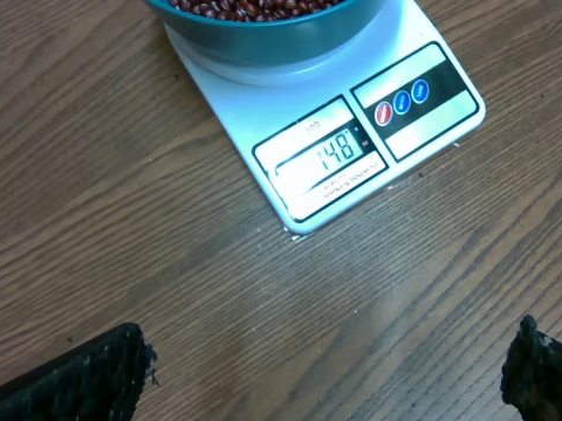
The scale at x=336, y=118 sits 17.0 centimeters from the gripper's fingertips.
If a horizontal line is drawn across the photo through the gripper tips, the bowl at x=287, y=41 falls above it.
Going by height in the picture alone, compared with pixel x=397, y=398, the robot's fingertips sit higher.
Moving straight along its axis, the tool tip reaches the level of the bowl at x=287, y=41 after 12.2 centimeters.
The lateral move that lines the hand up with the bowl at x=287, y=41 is 2.1 centimeters left.
